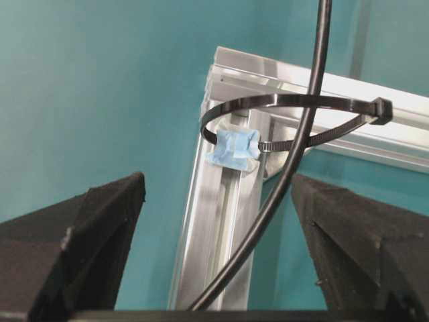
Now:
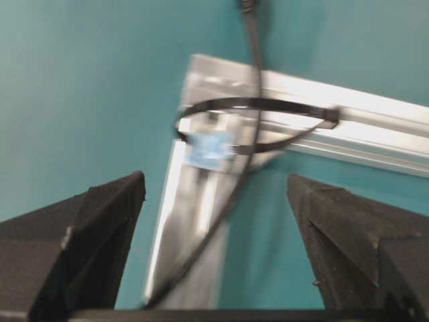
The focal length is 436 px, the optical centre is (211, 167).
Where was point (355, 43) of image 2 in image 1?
[387, 39]
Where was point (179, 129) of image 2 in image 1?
[207, 127]
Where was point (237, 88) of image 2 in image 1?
[266, 83]
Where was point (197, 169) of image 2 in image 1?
[223, 169]
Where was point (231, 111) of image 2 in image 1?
[260, 108]
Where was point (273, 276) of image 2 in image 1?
[300, 280]
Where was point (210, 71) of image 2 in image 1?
[237, 66]
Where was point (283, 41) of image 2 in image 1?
[311, 35]
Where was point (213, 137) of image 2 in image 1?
[242, 135]
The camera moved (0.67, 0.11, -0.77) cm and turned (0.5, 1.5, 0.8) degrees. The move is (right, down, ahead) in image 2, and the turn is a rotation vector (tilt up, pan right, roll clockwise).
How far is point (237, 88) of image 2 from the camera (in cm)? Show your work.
In image 1: (266, 83)
Lens distortion: small
With the camera's turn undone = (266, 83) rotated by (-0.5, -1.5, -0.8) degrees = (253, 87)
Disparity in x = 253 - 237 = 16 px
Pixels from centre = 253 - 211 = 42 px
Depth = (focal length × move right - pixels from centre × move ahead) / disparity = (436 × 0.67 - 42 × (-0.77)) / 16 = (292.12 - (-32.34)) / 16 = 324.46 / 16 = 20.3 cm
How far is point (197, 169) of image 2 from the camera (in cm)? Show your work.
In image 1: (223, 169)
Lens distortion: small
With the camera's turn undone = (223, 169) rotated by (-0.5, -1.5, -0.8) degrees = (212, 173)
Disparity in x = 212 - 197 = 15 px
Pixels from centre = 212 - 211 = 1 px
Depth = (focal length × move right - pixels from centre × move ahead) / disparity = (436 × 0.67 - 1 × (-0.77)) / 15 = (292.12 - (-0.77)) / 15 = 292.89 / 15 = 19.5 cm
